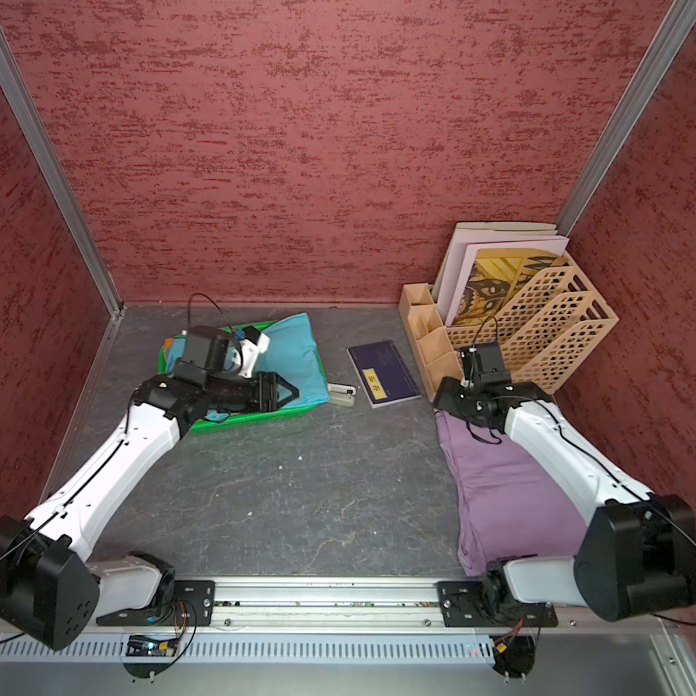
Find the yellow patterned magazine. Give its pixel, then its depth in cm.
(495, 276), 99.6 cm
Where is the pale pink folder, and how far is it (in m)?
(469, 239), 1.000 m
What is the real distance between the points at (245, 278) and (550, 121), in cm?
79.5
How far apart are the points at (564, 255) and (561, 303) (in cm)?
13.2
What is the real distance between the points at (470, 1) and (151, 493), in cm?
109.3
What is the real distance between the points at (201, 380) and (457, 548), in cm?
59.7
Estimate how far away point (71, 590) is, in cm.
40.5
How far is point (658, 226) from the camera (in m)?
0.785
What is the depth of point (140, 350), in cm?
113.0
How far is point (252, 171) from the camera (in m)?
0.943
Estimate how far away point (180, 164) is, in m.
0.930
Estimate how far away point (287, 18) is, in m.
0.724
